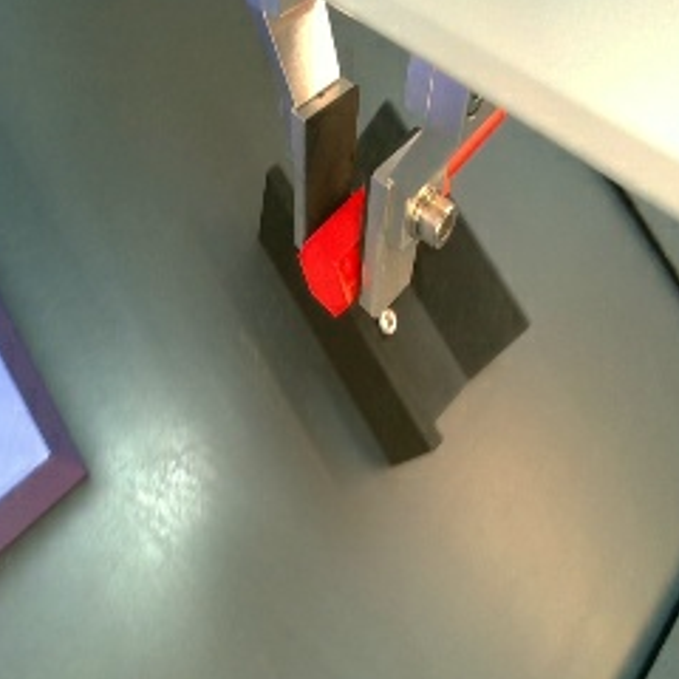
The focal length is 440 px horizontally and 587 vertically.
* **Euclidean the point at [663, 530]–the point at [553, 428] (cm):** 8.1
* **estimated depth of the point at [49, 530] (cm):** 18.8
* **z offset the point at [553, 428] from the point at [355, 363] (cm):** 5.1
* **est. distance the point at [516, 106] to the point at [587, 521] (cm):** 24.6
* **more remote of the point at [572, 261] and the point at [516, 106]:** point at [572, 261]
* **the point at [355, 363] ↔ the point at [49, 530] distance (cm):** 14.8
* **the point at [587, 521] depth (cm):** 25.8
